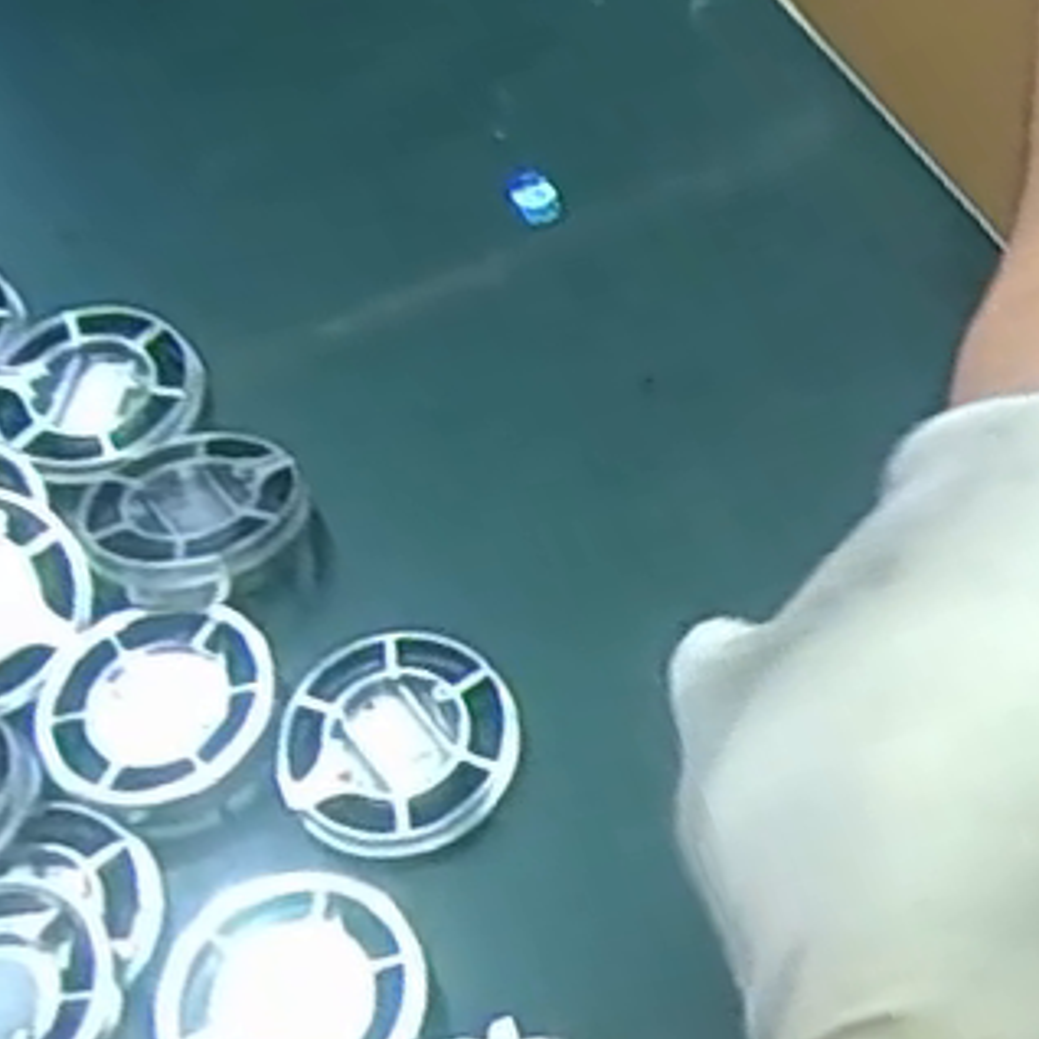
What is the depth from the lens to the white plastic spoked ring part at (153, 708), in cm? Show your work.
Edges: (32, 708), (273, 708)
Physical span across the line of sight ≈ 4.1 cm
Apparent span = 273 - 32 = 241 px
Focal length ≈ 1870 px
Depth = focal length · physical span / apparent span = 1870 · 4.1 / 241 = 31.8 cm
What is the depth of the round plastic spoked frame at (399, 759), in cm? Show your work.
Edges: (275, 745), (524, 745)
Physical span across the line of sight ≈ 4.2 cm
Apparent span = 524 - 275 = 249 px
Depth = focal length · physical span / apparent span = 1870 · 4.2 / 249 = 31.5 cm
